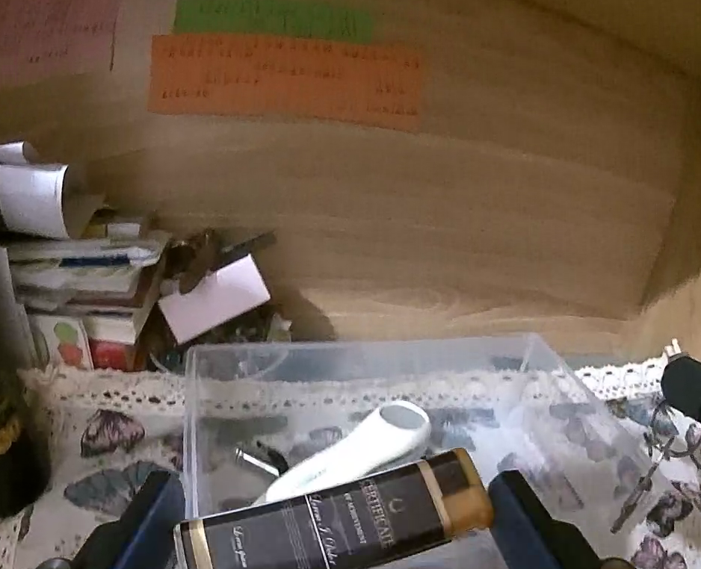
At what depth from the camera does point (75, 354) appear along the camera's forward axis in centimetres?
24.8

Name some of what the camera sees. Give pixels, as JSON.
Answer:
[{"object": "clear plastic box", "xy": [544, 398]}]

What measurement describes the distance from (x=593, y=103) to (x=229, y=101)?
12.30 inches

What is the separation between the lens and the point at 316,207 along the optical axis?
36.3cm

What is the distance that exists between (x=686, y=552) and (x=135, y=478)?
0.394 m

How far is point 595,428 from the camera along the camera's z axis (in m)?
0.262

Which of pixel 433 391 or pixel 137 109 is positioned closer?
pixel 137 109

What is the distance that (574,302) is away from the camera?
1.497ft

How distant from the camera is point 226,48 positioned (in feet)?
0.966

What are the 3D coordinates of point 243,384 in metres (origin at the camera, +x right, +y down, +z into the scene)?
(-0.071, 0.065, 0.292)

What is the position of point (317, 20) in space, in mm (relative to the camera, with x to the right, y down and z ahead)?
(-22, -196, 297)

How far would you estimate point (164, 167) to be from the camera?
0.323m

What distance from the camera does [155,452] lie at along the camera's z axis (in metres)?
0.262

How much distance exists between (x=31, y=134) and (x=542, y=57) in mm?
413

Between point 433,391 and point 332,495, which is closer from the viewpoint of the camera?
point 332,495

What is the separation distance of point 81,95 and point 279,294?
0.235 meters

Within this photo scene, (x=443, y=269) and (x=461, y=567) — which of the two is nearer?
(x=461, y=567)

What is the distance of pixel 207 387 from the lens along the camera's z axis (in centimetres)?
28.1
